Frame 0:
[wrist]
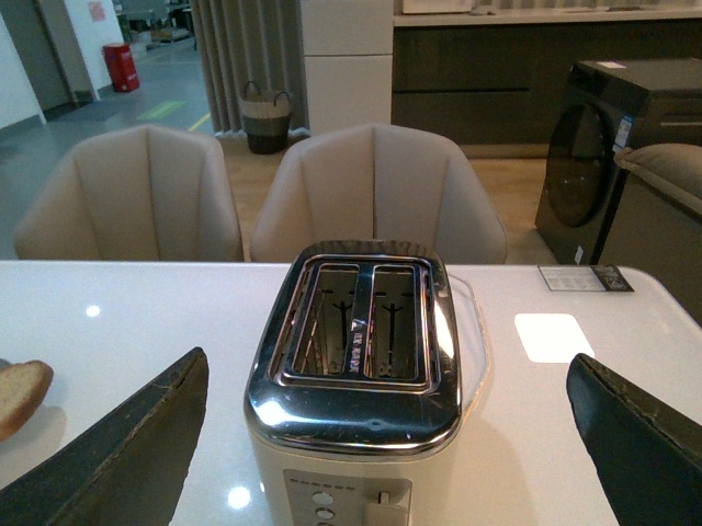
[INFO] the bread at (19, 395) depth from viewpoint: 0.437 metres
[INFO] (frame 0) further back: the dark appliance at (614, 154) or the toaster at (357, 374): the dark appliance
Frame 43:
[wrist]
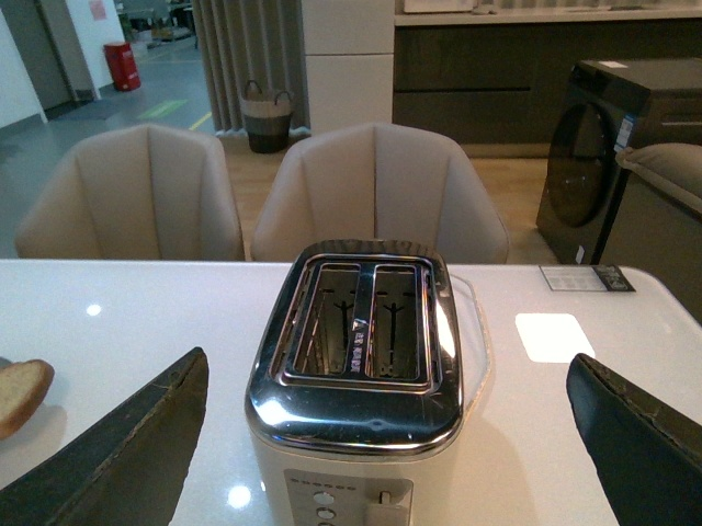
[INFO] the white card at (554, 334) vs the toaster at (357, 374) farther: the white card
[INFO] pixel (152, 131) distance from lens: 0.955 metres
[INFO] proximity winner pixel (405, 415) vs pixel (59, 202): pixel (405, 415)
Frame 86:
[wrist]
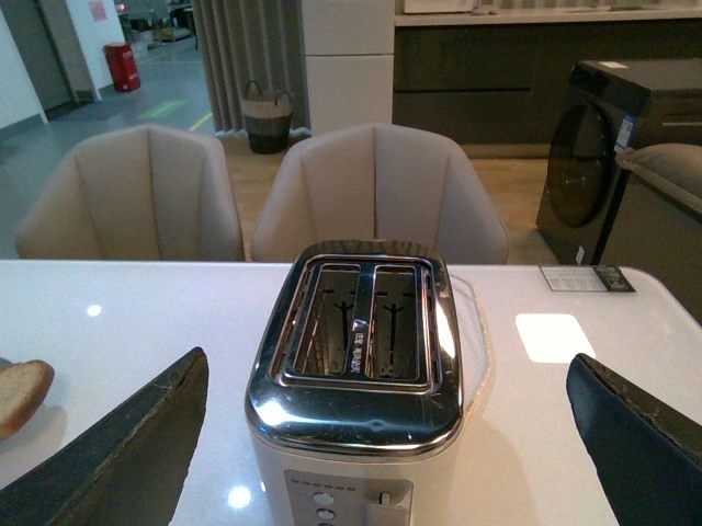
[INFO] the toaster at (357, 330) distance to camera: 0.343 metres
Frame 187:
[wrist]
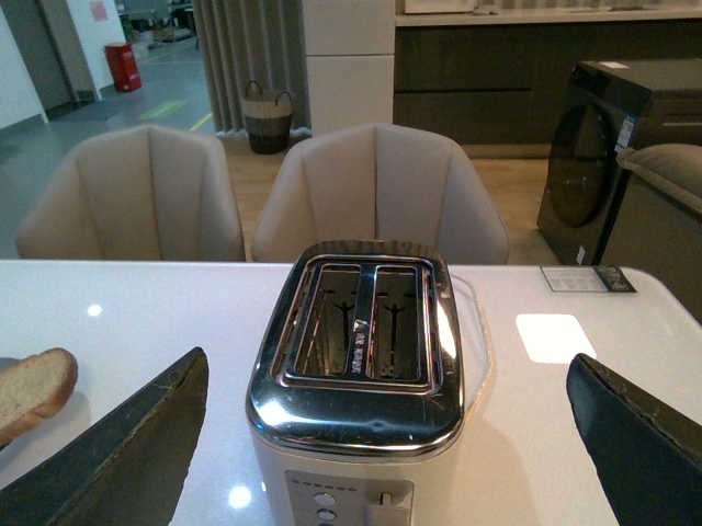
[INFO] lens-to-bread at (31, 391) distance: 0.436 metres
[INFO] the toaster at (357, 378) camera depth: 0.303 metres
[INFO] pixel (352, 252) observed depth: 0.440 metres
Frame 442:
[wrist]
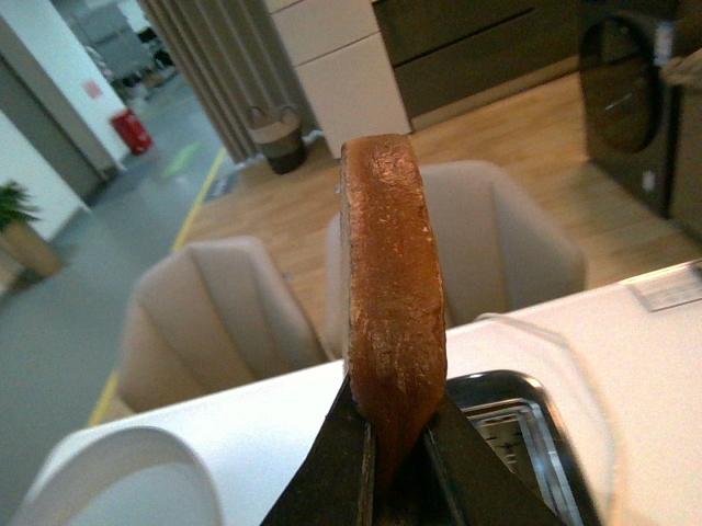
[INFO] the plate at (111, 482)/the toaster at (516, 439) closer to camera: the plate
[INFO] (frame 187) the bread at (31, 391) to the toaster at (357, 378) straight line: 0.355 metres
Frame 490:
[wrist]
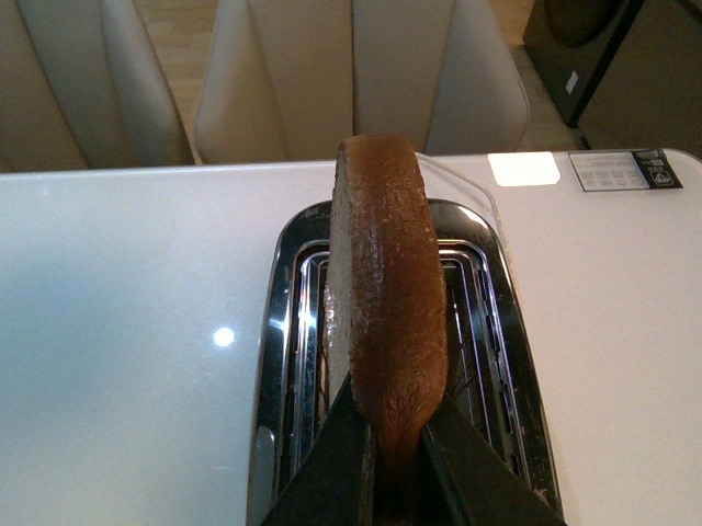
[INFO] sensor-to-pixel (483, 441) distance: 0.070 metres
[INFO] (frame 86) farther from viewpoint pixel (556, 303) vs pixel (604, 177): pixel (604, 177)
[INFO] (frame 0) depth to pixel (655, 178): 1.394 metres
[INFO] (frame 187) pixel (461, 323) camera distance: 0.630 metres
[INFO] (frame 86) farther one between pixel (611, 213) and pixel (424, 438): pixel (611, 213)
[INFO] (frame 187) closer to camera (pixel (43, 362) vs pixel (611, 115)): pixel (43, 362)
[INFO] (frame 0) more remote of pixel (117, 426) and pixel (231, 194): pixel (231, 194)
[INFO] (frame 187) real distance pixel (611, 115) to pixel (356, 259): 1.715 metres
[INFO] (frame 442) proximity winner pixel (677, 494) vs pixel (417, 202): pixel (417, 202)
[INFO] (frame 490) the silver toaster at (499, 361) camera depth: 0.244 metres
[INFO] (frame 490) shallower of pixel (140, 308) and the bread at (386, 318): the bread at (386, 318)
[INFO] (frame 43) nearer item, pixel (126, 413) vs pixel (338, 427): pixel (126, 413)
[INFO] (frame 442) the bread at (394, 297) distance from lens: 0.082 metres
